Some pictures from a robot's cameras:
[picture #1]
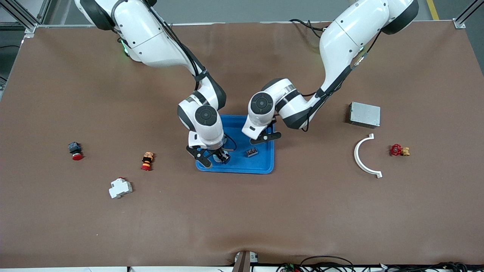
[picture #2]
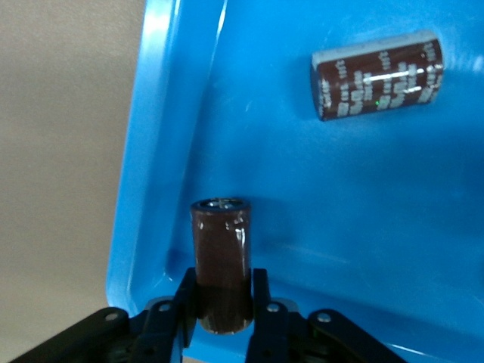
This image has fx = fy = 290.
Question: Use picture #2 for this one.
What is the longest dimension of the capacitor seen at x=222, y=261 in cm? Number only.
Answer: 6

